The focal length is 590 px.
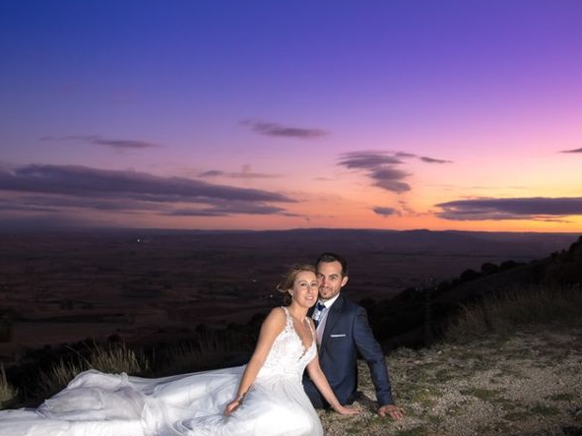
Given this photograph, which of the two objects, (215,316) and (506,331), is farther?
(215,316)

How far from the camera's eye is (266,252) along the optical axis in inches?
2292

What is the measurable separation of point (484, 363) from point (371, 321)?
1725 centimetres

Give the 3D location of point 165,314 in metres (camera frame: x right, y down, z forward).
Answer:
(-6.70, 5.17, 31.13)

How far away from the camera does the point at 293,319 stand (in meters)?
6.15

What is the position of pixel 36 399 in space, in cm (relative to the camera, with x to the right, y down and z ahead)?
(-416, 297, 935)

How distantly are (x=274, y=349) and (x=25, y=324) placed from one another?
84.1 ft

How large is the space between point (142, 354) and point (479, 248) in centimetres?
5951

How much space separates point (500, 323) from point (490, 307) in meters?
1.62

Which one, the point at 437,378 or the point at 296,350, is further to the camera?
the point at 437,378

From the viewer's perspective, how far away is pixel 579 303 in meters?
13.4

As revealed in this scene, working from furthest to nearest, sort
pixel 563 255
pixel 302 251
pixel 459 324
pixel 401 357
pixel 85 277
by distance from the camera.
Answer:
1. pixel 302 251
2. pixel 85 277
3. pixel 563 255
4. pixel 459 324
5. pixel 401 357

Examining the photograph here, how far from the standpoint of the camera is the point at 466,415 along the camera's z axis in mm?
6939

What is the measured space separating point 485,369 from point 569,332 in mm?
3218

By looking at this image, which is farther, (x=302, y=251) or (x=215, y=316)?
(x=302, y=251)

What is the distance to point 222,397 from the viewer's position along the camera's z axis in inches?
240

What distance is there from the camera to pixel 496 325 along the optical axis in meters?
12.4

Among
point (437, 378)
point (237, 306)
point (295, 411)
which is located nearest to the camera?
point (295, 411)

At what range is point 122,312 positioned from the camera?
31558mm

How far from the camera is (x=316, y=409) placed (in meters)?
7.10

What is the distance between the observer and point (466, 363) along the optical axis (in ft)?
31.3

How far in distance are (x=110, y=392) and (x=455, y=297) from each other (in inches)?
918

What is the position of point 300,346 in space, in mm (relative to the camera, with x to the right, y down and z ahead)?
(97, 1344, 6151)
